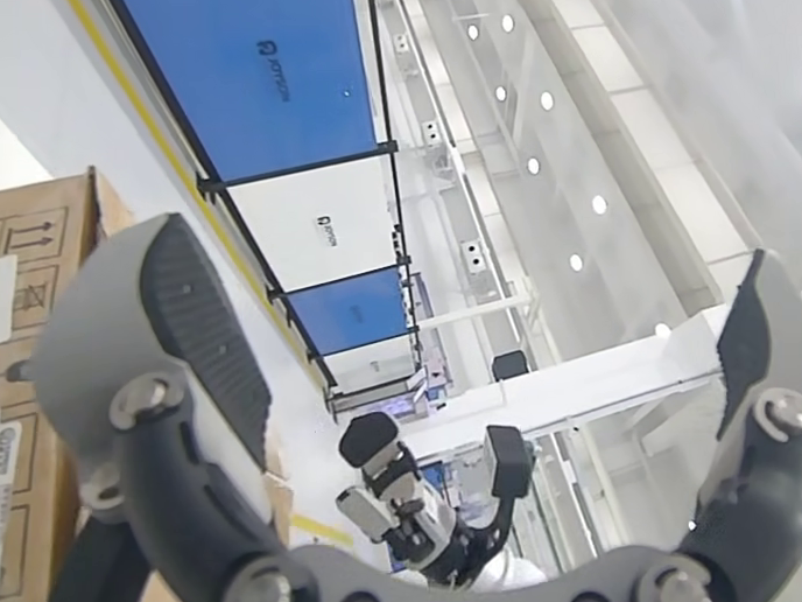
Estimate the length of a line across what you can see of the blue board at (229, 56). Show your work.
True size ≈ 93.5 cm
Endpoints: (160, 68), (358, 35)
Size in pixels = √((358 - 160)² + (68 - 35)²) = 201 px
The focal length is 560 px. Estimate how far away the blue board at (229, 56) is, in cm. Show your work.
Distance from the camera = focal length · true size / size in pixels = 560 · 93.5 / 201 = 260.5 cm
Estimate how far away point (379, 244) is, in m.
4.182
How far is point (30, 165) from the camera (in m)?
0.519
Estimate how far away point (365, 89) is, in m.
2.980
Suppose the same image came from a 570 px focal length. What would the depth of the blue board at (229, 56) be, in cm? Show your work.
Distance from the camera = focal length · true size / size in pixels = 570 · 93.5 / 201 = 265.1 cm
